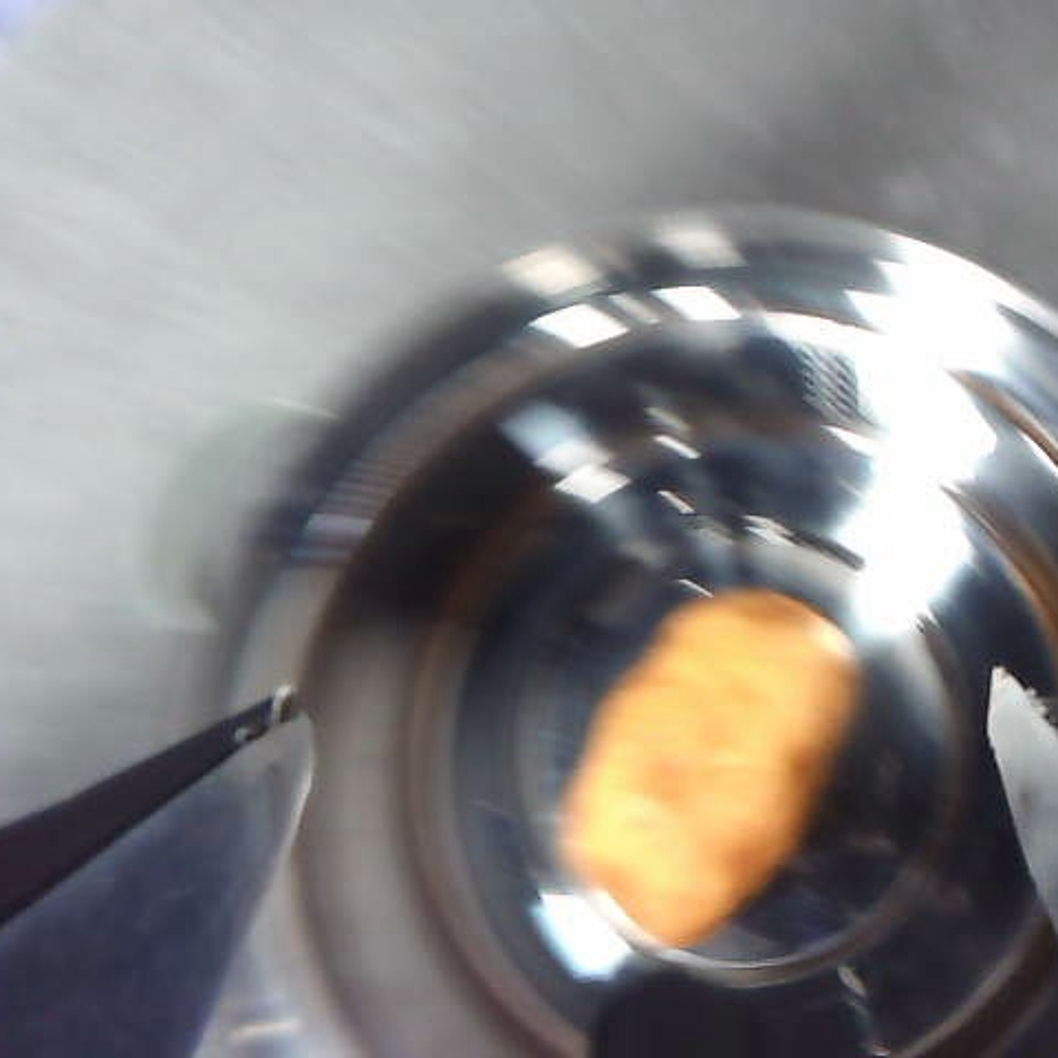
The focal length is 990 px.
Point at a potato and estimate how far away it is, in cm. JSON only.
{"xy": [710, 761], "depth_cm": 23.7}
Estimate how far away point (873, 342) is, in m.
0.239
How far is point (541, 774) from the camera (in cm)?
30.3
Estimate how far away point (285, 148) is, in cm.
45.4
